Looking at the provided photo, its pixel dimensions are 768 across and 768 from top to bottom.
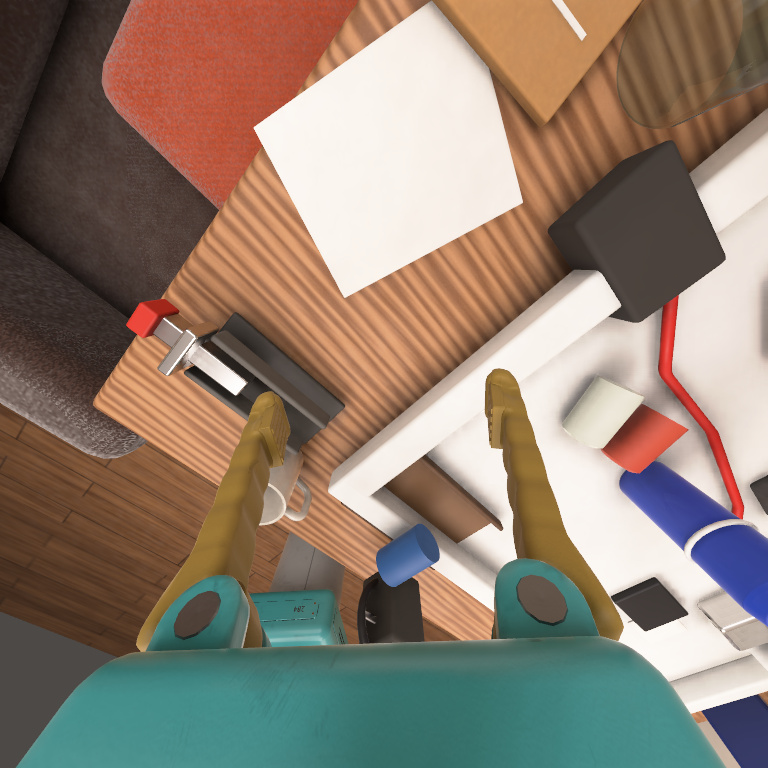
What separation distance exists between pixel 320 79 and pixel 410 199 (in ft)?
0.424

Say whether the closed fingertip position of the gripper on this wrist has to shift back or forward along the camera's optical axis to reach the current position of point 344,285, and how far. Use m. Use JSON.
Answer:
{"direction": "forward", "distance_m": 0.151}

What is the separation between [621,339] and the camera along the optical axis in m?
0.339

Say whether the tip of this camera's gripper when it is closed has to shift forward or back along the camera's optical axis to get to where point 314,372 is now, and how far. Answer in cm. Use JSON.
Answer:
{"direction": "forward", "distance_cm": 19.8}

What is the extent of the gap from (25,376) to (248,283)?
0.531 meters

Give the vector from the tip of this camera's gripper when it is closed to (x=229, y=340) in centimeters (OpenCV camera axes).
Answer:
(-17.1, -6.0, 12.9)

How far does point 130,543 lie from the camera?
1.599m

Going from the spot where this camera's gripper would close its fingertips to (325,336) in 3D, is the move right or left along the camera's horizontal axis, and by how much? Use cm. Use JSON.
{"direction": "left", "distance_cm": 7.5}

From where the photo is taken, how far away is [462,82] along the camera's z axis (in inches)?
10.09

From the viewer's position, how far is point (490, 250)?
1.029 feet

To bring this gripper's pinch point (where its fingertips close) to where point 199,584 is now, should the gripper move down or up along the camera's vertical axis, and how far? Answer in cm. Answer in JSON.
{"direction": "down", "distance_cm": 3.8}

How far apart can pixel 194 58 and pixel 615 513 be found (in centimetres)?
99.4

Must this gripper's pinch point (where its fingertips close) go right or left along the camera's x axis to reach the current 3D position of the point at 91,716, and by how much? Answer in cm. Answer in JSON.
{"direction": "left", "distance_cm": 4.4}

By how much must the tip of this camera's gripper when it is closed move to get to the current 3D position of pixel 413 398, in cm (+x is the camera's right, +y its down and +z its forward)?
(4.2, 0.9, 21.3)

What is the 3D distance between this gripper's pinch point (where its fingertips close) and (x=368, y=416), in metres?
0.229

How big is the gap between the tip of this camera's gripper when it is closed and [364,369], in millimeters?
200

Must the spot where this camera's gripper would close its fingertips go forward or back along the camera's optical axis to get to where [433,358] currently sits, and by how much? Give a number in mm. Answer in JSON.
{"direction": "forward", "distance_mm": 189}

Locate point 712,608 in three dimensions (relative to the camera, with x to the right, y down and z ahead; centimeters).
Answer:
(62.9, 43.0, 52.7)

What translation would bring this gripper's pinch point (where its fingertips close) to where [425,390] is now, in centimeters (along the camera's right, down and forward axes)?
(5.8, -0.3, 20.8)

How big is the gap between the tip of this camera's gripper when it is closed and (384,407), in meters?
0.220
